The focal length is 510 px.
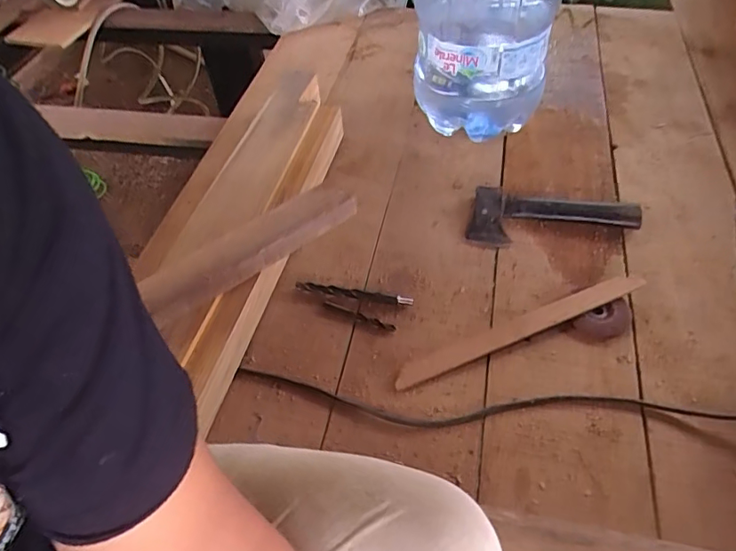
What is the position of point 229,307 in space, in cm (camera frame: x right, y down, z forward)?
(-19.9, 4.6, 73.9)

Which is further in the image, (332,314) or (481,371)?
(332,314)

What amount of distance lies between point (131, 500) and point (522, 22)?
0.939 m

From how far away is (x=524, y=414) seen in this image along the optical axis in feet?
2.099

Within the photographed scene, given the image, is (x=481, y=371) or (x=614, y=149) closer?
(x=481, y=371)

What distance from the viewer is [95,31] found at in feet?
4.932

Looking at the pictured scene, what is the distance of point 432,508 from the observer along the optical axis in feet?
1.097

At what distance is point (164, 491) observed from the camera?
22.8 centimetres

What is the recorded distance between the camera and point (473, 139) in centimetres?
100.3

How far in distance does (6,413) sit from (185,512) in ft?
0.304

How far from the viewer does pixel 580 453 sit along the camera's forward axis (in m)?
0.608

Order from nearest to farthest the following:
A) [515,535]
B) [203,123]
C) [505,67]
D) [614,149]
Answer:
[515,535]
[505,67]
[614,149]
[203,123]

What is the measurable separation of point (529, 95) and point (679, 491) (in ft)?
2.196

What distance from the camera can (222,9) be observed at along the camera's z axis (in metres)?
1.502

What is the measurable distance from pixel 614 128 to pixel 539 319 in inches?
19.75

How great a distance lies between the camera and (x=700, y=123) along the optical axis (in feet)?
3.093

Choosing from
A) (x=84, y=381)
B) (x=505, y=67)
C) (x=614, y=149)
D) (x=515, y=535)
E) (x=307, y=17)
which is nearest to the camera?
(x=84, y=381)

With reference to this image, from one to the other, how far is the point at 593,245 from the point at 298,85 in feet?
1.940

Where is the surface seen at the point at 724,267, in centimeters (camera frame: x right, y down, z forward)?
(53.5, -1.3, 77.0)

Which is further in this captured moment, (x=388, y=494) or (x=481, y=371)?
(x=481, y=371)

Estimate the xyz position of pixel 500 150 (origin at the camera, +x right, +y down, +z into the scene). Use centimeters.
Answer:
(25.9, -24.3, 99.8)

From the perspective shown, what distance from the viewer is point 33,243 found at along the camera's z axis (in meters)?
0.179

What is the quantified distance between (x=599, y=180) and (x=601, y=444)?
18.89 inches
